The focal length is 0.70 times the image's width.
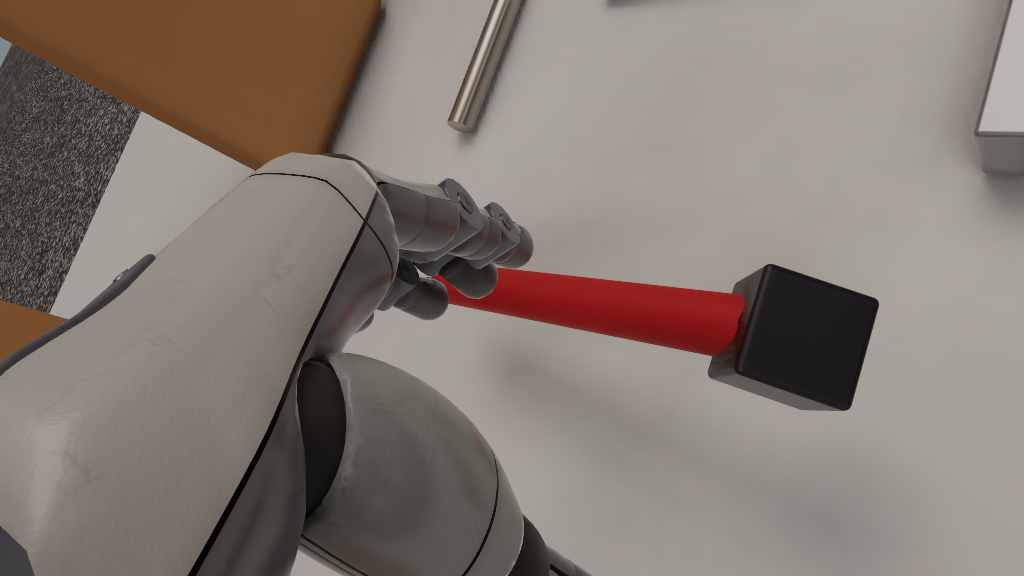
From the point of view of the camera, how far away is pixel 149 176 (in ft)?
2.293

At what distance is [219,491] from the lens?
3.01 inches

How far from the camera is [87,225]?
2.736m

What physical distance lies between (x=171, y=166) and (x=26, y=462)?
67.9 centimetres

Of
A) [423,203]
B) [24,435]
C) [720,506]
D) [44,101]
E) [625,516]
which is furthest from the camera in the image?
[44,101]

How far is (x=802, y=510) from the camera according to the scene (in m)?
0.260

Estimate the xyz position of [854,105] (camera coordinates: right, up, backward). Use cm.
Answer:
(14.2, 7.5, -29.8)

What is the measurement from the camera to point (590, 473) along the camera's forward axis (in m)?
0.314

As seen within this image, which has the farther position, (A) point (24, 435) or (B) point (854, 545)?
(B) point (854, 545)

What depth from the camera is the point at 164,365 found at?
8.0cm

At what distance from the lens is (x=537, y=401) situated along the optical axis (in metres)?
0.343

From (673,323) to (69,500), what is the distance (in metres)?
0.178

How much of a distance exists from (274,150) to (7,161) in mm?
4008

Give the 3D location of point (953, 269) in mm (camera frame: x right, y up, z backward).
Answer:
(157, 7, -256)

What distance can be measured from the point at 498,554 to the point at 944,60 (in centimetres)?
27.5

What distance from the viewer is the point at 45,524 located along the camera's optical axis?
0.065 meters

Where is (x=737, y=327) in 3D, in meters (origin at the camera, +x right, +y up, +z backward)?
(0.063, -0.011, -0.202)

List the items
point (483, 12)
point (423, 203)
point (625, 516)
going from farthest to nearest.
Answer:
point (483, 12) > point (625, 516) > point (423, 203)

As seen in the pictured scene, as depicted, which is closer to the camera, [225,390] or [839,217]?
[225,390]

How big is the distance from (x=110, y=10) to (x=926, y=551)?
45.8 centimetres

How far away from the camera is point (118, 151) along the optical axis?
2798mm

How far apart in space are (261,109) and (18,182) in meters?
3.694
